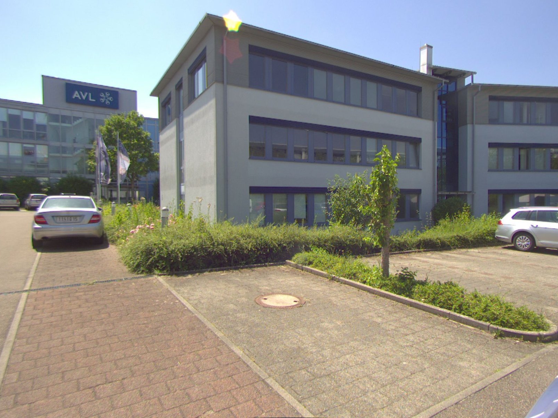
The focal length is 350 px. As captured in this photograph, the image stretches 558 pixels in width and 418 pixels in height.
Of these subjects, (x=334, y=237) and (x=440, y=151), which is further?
(x=440, y=151)

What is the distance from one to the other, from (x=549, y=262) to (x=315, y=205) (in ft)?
35.5

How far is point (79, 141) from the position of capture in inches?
1744

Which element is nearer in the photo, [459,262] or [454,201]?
[459,262]

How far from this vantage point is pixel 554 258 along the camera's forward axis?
31.0 feet

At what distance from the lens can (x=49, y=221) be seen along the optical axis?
943 cm

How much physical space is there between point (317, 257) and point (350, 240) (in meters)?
2.27

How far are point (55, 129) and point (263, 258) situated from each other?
4629cm

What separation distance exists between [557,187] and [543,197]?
6.83 meters

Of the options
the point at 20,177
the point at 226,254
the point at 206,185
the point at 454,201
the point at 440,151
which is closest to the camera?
the point at 226,254

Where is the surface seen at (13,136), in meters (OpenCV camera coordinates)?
(-29.42, -7.72, 39.27)

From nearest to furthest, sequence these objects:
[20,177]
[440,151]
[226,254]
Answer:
[226,254] → [440,151] → [20,177]

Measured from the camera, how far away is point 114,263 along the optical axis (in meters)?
7.57

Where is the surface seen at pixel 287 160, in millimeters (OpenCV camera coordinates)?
(438, -2312, 17155)

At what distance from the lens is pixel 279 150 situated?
17.2m

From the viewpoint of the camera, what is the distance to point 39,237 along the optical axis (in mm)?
9378

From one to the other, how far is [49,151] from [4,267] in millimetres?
41221

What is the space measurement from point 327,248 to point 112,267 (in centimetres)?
487

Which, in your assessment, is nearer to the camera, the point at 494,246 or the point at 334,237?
the point at 334,237

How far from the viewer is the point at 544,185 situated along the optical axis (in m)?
24.1

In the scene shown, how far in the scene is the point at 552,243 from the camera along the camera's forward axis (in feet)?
34.9

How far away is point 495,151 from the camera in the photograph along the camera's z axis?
2405 centimetres

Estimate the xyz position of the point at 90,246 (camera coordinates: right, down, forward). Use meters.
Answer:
(-5.42, 1.02, 10.18)
